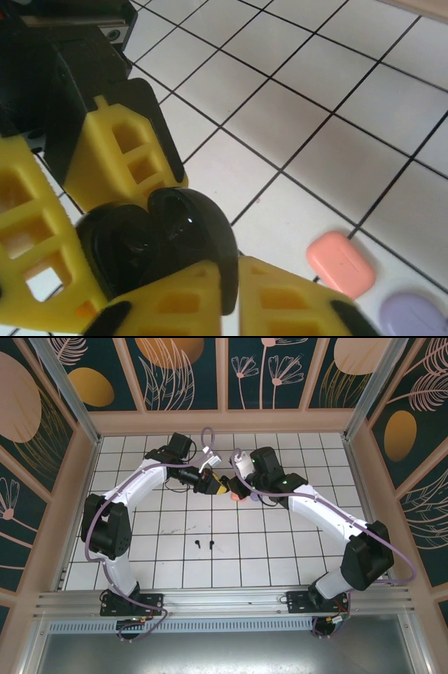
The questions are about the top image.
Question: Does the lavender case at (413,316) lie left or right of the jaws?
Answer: right

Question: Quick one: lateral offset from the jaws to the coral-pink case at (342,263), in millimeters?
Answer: 106 mm right

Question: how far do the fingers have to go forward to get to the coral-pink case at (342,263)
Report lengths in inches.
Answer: 4.7 in

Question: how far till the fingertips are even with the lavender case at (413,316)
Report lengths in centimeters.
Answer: 8.1 cm

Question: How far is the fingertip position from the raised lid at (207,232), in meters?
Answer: 0.021 m

